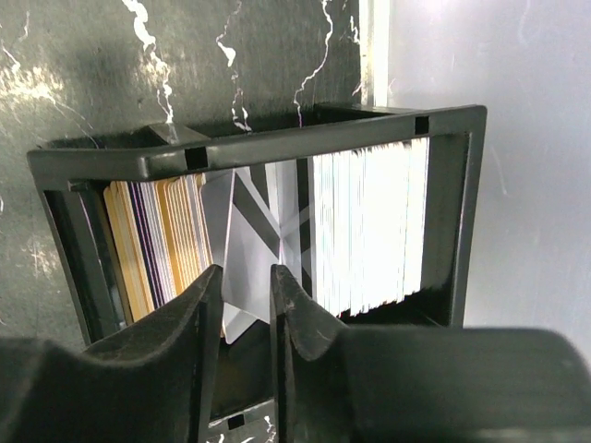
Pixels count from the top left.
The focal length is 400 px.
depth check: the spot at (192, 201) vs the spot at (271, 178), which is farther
the spot at (271, 178)

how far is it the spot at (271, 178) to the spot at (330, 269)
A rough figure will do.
6 cm

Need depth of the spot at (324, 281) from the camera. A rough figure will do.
19 cm

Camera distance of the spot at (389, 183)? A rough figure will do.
19 cm

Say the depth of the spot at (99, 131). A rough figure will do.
18 cm

